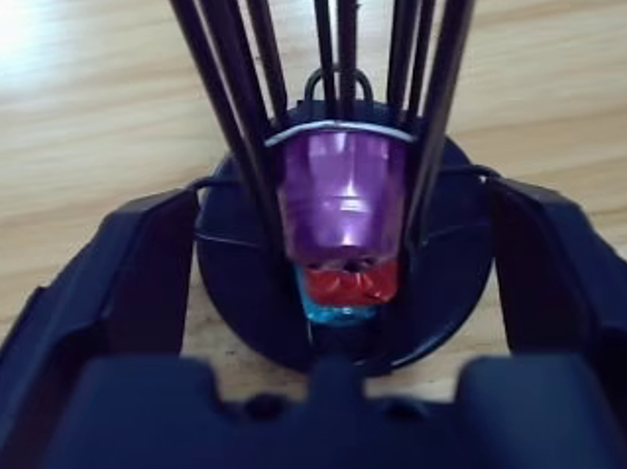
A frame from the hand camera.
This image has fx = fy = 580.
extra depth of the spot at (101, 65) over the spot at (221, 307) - 51 millimeters
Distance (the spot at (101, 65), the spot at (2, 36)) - 51 millimeters
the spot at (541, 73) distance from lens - 246 millimeters
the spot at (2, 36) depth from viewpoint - 269 millimeters
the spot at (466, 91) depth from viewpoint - 245 millimeters
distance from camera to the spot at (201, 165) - 239 millimeters
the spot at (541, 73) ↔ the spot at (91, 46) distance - 199 millimeters
